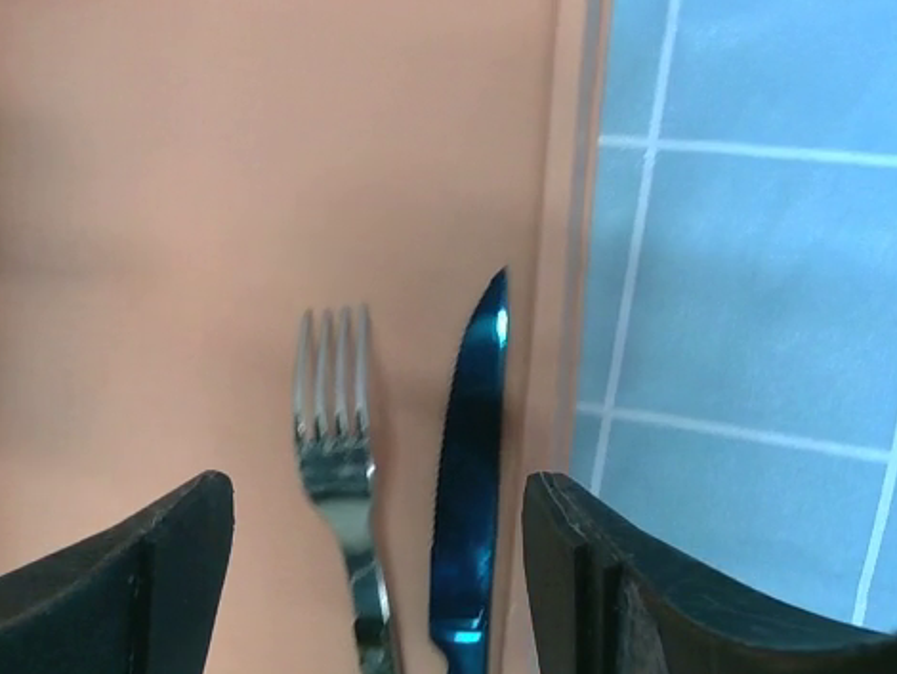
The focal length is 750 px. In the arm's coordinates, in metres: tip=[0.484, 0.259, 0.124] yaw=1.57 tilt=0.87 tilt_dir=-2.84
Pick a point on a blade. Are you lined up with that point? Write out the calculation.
Blade: at (468, 474)
Going straight down, the gripper lands at: (475, 438)
Offset right in the picture ≈ -0.002 m
Offset up in the picture ≈ -0.011 m
Picture right, in the arm's axes = (cos(yaw), sin(yaw)) = (cos(1.57), sin(1.57)) = (0.001, 1.000)
Picture up, in the arm's axes = (-sin(yaw), cos(yaw)) = (-1.000, 0.001)
Move = offset right × picture right + offset up × picture up = -0.002 × (0.001, 1.000) + (-0.011) × (-1.000, 0.001) = (0.011, -0.002) m
New position = tip + move = (0.484, 0.259) + (0.011, -0.002) = (0.495, 0.257) m
Length of the move = √(0.011² + (-0.002)²) = 0.011 m
Lined up (within 0.02 m)? 0.011 < 0.02, so yes
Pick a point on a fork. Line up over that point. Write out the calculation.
Fork: at (329, 430)
Going straight down, the gripper lands at: (475, 438)
Offset right in the picture ≈ -0.046 m
Offset up in the picture ≈ 0.001 m
Picture right, in the arm's axes = (cos(yaw), sin(yaw)) = (cos(1.57), sin(1.57)) = (0.001, 1.000)
Picture up, in the arm's axes = (-sin(yaw), cos(yaw)) = (-1.000, 0.001)
Move = offset right × picture right + offset up × picture up = -0.046 × (0.001, 1.000) + 0.001 × (-1.000, 0.001) = (-0.001, -0.046) m
New position = tip + move = (0.484, 0.259) + (-0.001, -0.046) = (0.483, 0.213) m
Length of the move = √((-0.001)² + (-0.046)²) = 0.046 m
Already lined up (within 0.02 m)? 0.046 ≥ 0.02, so no
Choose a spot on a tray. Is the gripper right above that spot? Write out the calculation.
Tray: at (189, 140)
Going straight down, the gripper lands at: (475, 438)
Offset right in the picture ≈ -0.108 m
Offset up in the picture ≈ 0.101 m
Picture right, in the arm's axes = (cos(yaw), sin(yaw)) = (cos(1.57), sin(1.57)) = (0.001, 1.000)
Picture up, in the arm's axes = (-sin(yaw), cos(yaw)) = (-1.000, 0.001)
Move = offset right × picture right + offset up × picture up = -0.108 × (0.001, 1.000) + 0.101 × (-1.000, 0.001) = (-0.101, -0.108) m
New position = tip + move = (0.484, 0.259) + (-0.101, -0.108) = (0.383, 0.151) m
Length of the move = √((-0.101)² + (-0.108)²) = 0.148 m
Lined up (within 0.02 m)? 0.148 ≥ 0.02, so no
